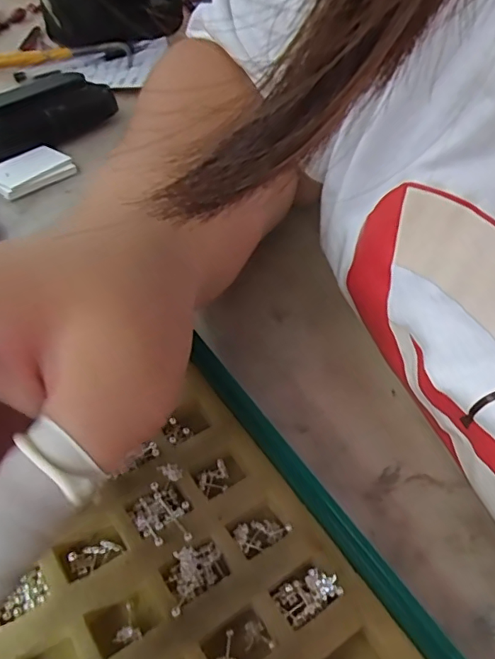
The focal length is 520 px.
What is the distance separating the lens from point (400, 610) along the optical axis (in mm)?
158

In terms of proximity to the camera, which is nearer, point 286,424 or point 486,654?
point 486,654

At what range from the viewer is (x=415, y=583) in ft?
0.610

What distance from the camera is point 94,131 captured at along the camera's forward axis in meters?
0.393

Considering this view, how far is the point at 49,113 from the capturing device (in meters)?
0.361

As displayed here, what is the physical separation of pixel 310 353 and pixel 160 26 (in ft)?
1.441

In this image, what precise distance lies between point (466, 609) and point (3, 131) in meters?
0.368

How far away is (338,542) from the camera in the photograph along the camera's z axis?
6.74 inches

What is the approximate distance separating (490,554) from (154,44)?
507 mm

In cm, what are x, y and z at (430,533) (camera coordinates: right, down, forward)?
(7.1, 7.9, 19.8)

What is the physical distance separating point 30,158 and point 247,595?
0.311 m

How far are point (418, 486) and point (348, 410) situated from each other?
4.4 cm

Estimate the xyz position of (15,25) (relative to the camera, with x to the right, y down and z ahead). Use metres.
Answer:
(-0.229, -0.302, 0.532)

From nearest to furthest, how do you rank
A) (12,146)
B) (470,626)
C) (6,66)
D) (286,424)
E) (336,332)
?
1. (470,626)
2. (286,424)
3. (336,332)
4. (12,146)
5. (6,66)

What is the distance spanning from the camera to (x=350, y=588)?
161 mm

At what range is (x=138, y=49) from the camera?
49.5 centimetres

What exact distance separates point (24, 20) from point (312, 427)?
1.765 ft

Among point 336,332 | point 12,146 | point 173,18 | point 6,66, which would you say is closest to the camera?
point 336,332

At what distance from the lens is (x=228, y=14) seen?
25.7 cm

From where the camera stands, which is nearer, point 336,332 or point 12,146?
point 336,332

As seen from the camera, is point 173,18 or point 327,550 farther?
point 173,18

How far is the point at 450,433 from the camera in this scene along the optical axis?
201 millimetres

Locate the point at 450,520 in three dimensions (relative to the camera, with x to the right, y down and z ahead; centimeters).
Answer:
(8.0, 7.6, 20.3)
